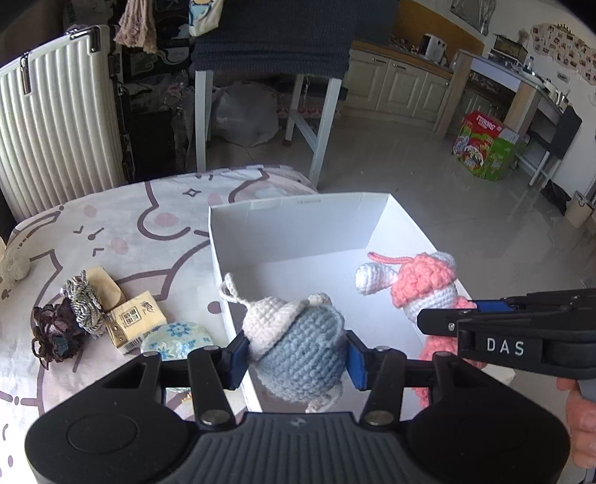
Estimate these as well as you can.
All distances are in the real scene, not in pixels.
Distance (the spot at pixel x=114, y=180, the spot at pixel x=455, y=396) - 0.667m
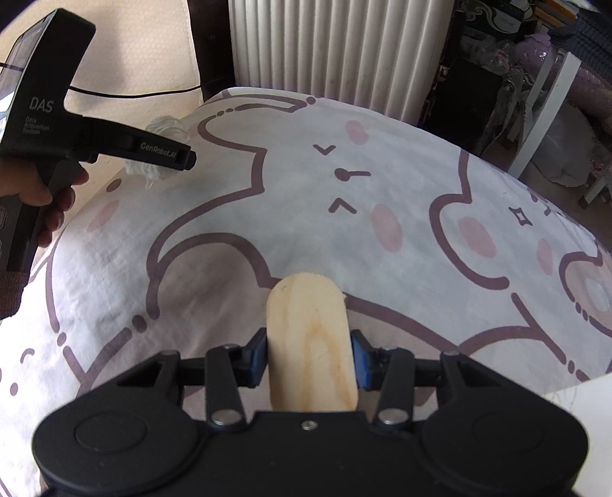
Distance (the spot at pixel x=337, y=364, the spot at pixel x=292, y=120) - 0.290m
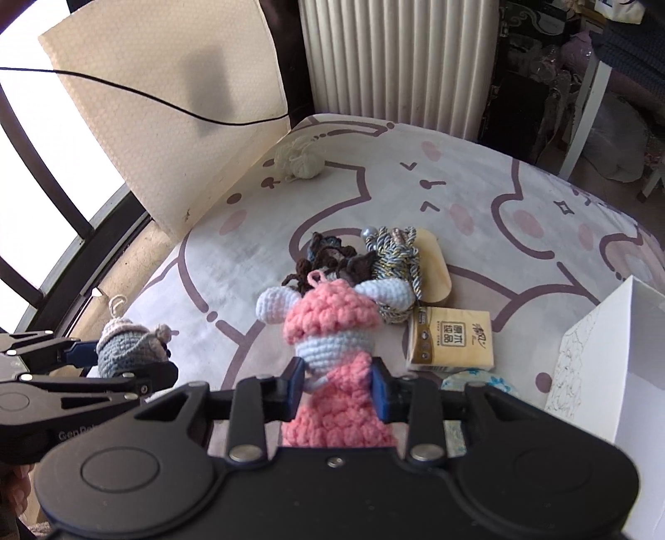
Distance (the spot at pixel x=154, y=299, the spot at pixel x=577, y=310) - 0.476m
